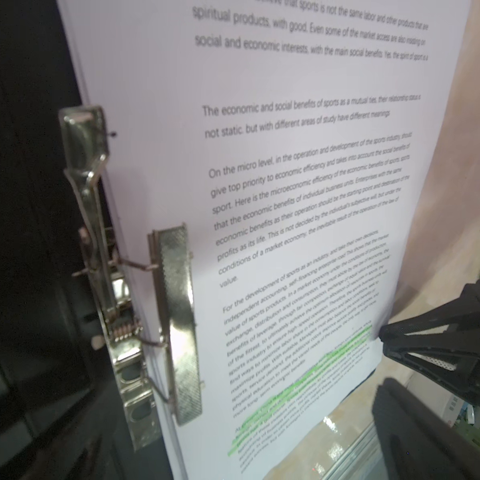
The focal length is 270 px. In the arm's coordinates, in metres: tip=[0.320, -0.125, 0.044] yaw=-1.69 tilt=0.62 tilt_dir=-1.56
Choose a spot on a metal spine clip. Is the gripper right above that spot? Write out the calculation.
Metal spine clip: pixel (175, 325)
Going straight down, the gripper lands at: (198, 333)
Gap right in the picture ≈ -0.017 m
Gap up in the picture ≈ 0.028 m
Picture right, in the arm's axes = (cos(yaw), sin(yaw)) = (cos(-1.69), sin(-1.69)) = (-0.119, -0.993)
Picture up, in the arm's axes = (-sin(yaw), cos(yaw)) = (0.993, -0.119)
Move = gap right * picture right + gap up * picture up = -0.017 * (-0.119, -0.993) + 0.028 * (0.993, -0.119) = (0.030, 0.014) m
Goal = tip + move = (0.320, -0.125) + (0.030, 0.014) = (0.350, -0.111) m
Length of the move = sqrt(0.030^2 + 0.014^2) = 0.033 m
Lined up (within 0.02 m)? 0.033 >= 0.02, so no
